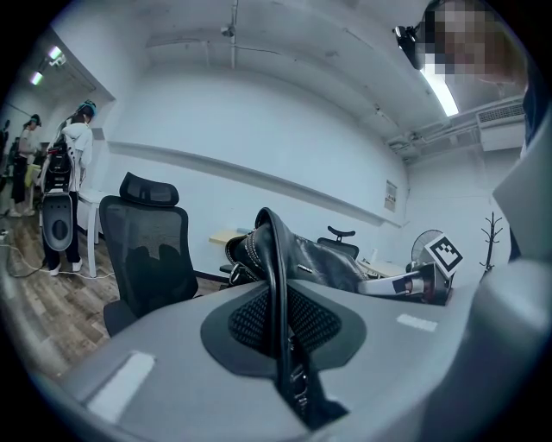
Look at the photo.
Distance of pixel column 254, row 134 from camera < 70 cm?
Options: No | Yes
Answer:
No
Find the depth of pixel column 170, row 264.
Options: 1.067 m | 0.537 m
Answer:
0.537 m
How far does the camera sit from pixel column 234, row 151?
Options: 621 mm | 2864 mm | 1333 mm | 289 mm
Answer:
1333 mm
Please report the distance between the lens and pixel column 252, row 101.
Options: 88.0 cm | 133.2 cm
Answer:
133.2 cm
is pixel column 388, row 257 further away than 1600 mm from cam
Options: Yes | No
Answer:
Yes
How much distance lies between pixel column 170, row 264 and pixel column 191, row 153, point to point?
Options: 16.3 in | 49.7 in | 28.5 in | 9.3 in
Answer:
49.7 in
